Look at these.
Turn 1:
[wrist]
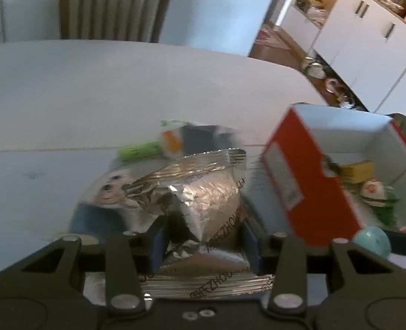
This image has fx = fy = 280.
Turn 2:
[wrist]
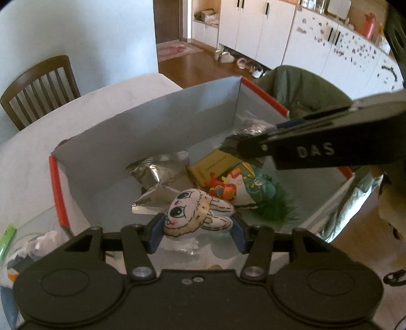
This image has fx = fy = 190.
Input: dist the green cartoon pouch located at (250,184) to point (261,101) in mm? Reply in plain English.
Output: Just about 116 mm.
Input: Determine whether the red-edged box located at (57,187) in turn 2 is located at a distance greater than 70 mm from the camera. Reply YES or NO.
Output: YES
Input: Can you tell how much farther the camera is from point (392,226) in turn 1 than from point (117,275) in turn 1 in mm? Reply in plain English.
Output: About 321 mm further away.
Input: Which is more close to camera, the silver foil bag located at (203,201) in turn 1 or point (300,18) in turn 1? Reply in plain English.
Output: That's the silver foil bag located at (203,201) in turn 1.
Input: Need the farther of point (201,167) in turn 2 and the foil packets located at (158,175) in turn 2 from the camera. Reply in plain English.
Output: Probably point (201,167) in turn 2.
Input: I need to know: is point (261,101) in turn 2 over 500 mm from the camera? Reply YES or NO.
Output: NO
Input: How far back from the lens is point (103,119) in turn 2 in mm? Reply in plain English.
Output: About 347 mm.
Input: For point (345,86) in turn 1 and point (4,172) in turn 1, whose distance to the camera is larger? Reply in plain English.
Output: Point (345,86) in turn 1, I'd say.
